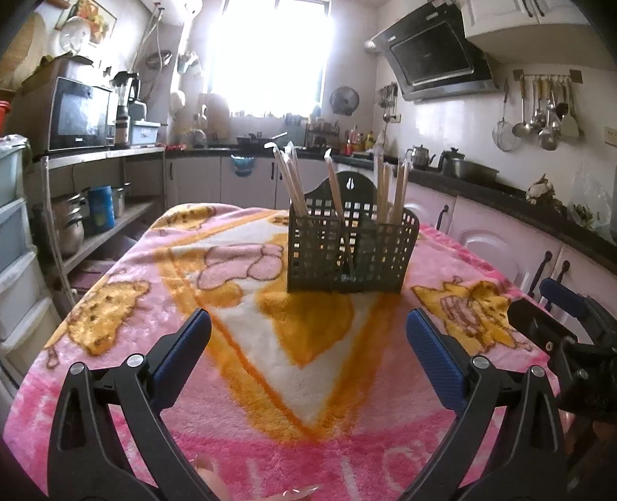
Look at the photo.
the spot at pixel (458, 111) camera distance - 1086 millimeters
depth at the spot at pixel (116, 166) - 1244 millimeters
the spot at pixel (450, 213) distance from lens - 679 millimeters
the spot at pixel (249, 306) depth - 287 millimeters
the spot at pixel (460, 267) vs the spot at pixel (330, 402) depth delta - 274 millimeters
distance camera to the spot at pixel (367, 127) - 2142 millimeters
